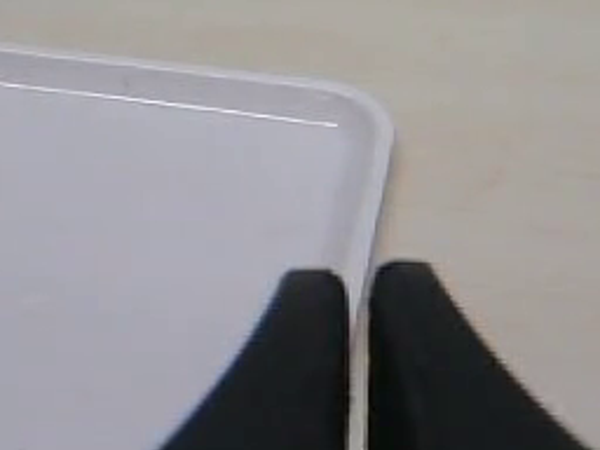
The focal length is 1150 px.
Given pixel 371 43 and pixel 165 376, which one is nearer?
pixel 165 376

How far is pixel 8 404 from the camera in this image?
0.340 metres

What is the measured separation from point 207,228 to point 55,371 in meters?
0.074

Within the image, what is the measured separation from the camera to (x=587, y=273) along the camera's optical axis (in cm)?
38.3

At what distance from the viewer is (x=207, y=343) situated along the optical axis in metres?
0.357

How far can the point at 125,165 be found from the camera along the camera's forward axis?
1.376 feet

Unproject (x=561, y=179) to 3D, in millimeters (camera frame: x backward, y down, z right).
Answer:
(-416, -16, 94)

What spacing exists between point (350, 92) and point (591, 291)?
119mm

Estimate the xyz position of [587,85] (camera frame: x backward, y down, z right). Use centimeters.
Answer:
(-45.8, -5.6, 11.5)

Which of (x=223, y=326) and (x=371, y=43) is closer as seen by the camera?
(x=223, y=326)

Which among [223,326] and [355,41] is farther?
[355,41]

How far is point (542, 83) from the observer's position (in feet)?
1.506

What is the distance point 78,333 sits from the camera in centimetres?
36.0

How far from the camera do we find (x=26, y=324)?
1.192ft

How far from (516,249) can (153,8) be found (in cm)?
20.2

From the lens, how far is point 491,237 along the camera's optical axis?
39.4cm

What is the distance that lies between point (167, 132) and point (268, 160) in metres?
0.042

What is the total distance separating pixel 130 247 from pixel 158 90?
0.084 metres

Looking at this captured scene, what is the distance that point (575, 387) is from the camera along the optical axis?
348 millimetres

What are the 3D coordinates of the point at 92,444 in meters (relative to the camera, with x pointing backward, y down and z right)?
(-0.330, 0.059, -0.057)

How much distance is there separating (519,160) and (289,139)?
85mm
